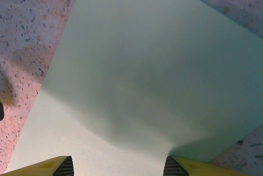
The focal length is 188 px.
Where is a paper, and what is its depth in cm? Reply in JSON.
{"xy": [155, 64], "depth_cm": 8.2}
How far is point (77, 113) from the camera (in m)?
0.112
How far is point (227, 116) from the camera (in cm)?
7.4
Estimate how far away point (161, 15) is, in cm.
7.5
